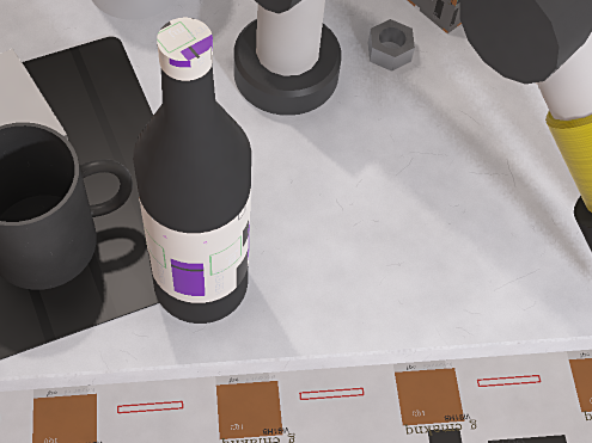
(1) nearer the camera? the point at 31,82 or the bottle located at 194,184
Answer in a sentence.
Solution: The bottle located at 194,184 is the nearer one.
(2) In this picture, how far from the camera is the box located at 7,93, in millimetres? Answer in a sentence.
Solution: That's 852 mm.
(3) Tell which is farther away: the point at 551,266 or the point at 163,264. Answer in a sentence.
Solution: That would be the point at 551,266.
